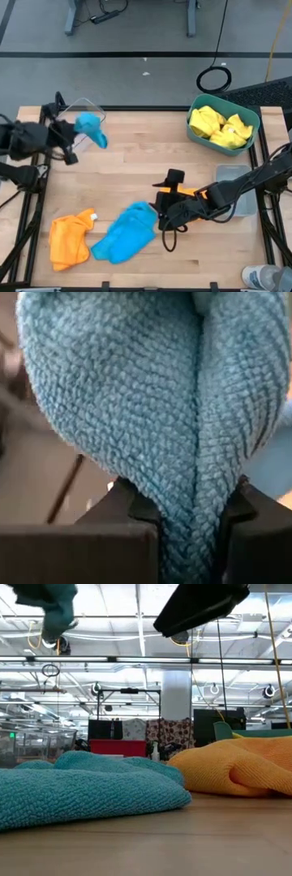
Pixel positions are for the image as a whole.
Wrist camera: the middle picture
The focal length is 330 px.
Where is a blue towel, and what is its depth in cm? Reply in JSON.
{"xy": [198, 522], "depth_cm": 7.0}
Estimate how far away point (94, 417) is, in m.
0.079
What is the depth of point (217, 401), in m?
0.076
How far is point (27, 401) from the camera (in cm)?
239.9
